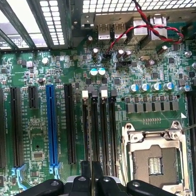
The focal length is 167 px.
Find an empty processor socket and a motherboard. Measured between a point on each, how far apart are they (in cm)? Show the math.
Empty processor socket: at (154, 162), depth ~ 19.0 cm
Motherboard: at (40, 139), depth ~ 19.2 cm
Gap in the image plane ~ 13.4 cm
Depth gap = 19.2 - 19.0 = 0.2 cm
Total distance = sqrt(gap in the image plane**2 + depth gap**2) = sqrt(13.4**2 + 0.2**2) = 13.4 cm
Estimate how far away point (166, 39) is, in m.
0.167
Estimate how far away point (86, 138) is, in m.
0.190
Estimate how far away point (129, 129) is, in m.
0.192
